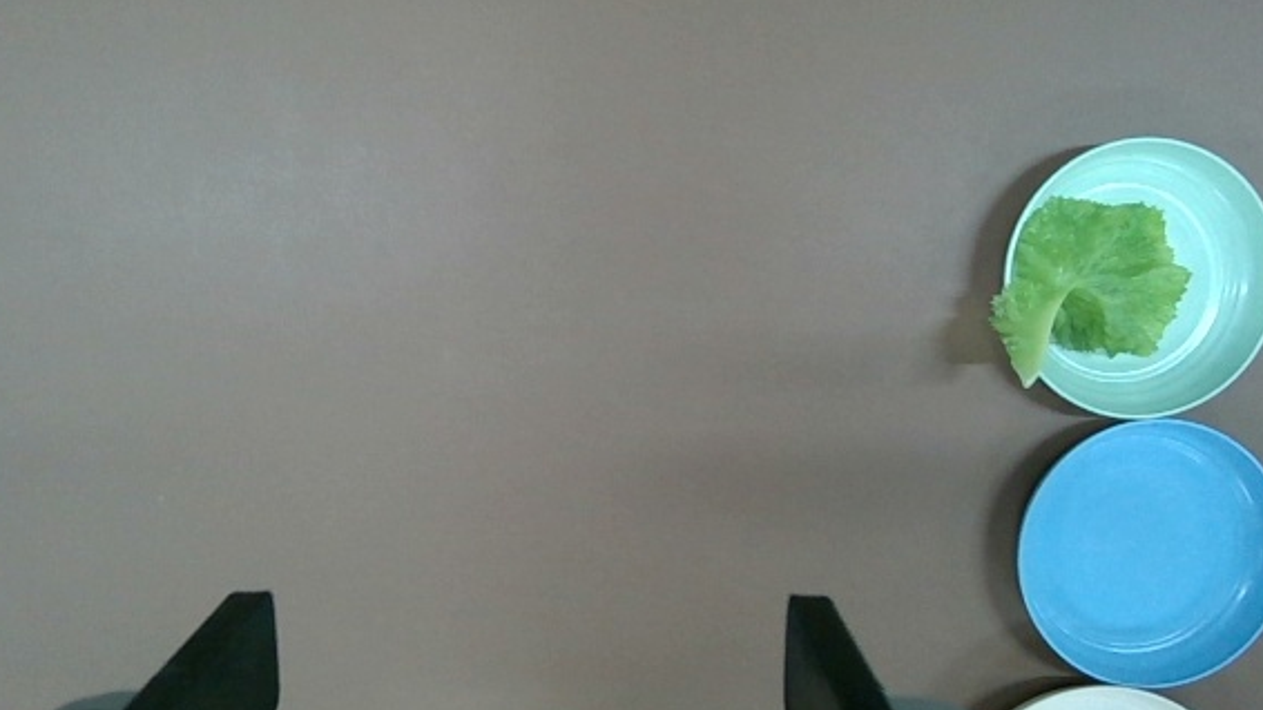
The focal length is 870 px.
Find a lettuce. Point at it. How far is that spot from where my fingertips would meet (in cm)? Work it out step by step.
Where the fingertips would meet: at (530, 644), depth ≈ 16.4 cm
Lettuce: at (1096, 284), depth ≈ 60.6 cm
Forward = object depth - fingertip depth = 60.6 - 16.4 = 44.2 cm
Right of the fingertips ≈ 37.1 cm
Down from the fingertips ≈ -8.6 cm
Distance = √(forward² + right² + down²) = √(44.2² + 37.1² + (-8.6)²) = 58.3 cm
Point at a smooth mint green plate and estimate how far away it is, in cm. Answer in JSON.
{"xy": [1215, 213], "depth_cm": 61.6}
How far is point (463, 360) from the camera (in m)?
0.623
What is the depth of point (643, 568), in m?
0.634
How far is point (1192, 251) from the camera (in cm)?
62.5
